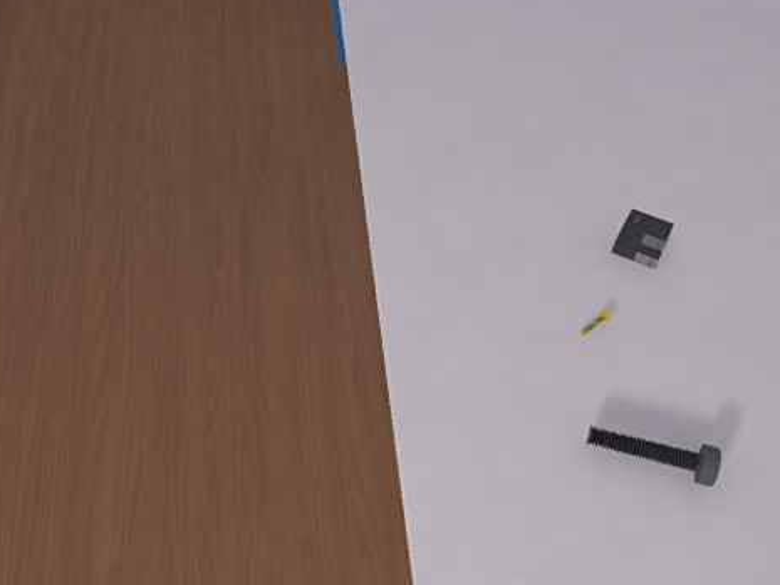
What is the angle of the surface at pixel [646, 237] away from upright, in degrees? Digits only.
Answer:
76
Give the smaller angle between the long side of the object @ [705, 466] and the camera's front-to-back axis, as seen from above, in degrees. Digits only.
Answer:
68
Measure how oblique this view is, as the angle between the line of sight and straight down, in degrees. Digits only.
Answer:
33
